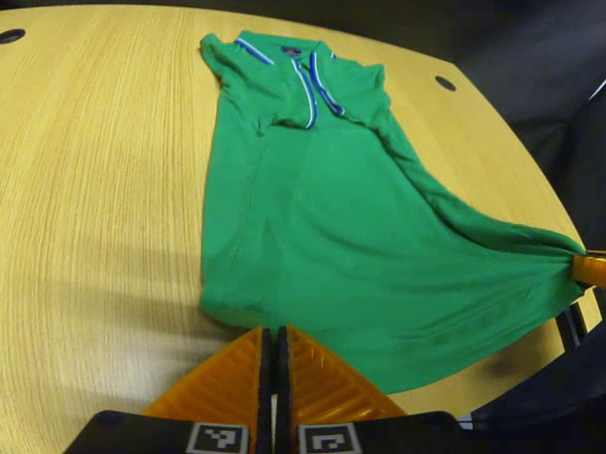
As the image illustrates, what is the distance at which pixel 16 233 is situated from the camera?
0.161 meters

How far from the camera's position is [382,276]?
0.234 metres

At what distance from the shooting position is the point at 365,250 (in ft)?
0.789

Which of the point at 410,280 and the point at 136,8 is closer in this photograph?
the point at 410,280

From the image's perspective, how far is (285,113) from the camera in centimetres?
28.7

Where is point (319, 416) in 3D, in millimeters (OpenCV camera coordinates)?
(6, 60, 74)

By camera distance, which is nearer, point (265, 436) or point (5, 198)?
point (265, 436)

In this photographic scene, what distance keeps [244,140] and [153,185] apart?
0.297 feet

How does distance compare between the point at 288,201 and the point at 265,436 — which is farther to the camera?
the point at 288,201

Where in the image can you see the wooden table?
(30, 198)

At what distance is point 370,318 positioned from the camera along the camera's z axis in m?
0.210

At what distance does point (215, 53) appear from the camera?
11.75 inches

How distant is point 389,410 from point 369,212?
8.12 inches

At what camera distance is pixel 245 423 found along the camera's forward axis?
6.9 centimetres

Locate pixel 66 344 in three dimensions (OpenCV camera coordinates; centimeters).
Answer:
(-14.4, 8.8, 14.6)

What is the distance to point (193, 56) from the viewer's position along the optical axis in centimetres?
30.6

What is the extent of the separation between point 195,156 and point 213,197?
48mm

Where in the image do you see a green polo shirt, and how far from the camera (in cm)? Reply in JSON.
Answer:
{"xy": [320, 230], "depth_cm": 24.0}

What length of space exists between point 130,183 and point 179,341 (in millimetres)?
136
